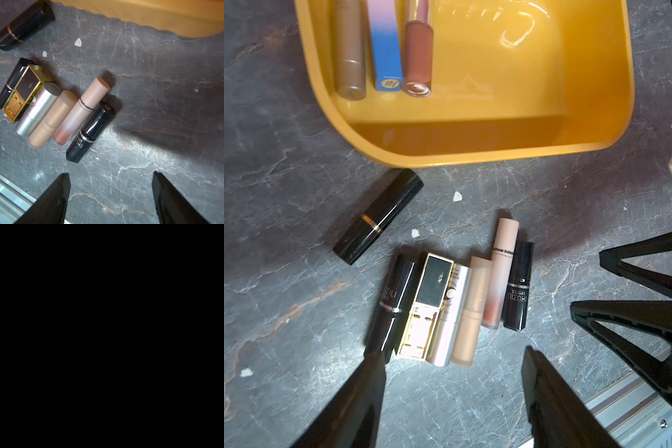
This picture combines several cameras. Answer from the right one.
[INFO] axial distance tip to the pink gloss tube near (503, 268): 12 centimetres.
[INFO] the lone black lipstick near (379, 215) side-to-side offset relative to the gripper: 5 centimetres left.
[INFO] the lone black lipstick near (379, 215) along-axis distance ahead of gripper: 10 centimetres.
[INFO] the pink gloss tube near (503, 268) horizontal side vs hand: Right.
